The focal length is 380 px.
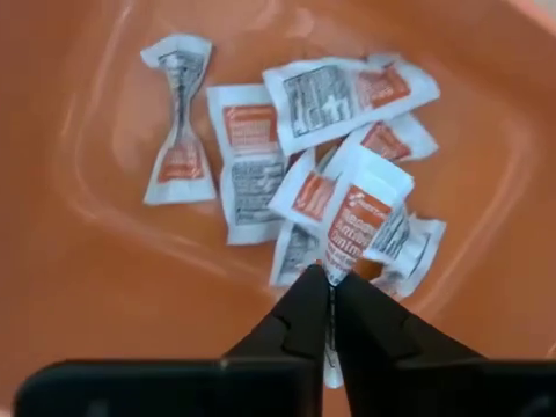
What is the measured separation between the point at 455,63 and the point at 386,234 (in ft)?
0.22

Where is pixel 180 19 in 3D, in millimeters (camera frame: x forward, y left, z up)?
(128, 33, 64)

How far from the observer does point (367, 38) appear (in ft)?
0.44

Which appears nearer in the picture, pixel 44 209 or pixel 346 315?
pixel 346 315

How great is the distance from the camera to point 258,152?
14.3 cm

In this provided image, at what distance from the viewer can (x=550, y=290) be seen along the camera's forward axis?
130 millimetres

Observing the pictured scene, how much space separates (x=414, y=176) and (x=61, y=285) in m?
0.13

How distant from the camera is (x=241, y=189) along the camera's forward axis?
147 millimetres

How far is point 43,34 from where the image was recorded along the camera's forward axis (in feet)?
0.36

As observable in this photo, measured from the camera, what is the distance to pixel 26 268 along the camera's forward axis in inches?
4.65

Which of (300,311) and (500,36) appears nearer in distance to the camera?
(300,311)

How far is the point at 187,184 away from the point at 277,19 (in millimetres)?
68

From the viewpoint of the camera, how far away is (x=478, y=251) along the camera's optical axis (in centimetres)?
16.2

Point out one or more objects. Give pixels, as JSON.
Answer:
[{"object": "reddish-print sachet", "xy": [358, 220]}]

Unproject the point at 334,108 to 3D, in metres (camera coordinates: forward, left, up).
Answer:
(0.133, -0.020, 0.036)

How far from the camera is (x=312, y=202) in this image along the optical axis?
136 millimetres

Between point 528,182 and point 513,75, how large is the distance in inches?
1.98

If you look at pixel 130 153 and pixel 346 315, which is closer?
pixel 346 315
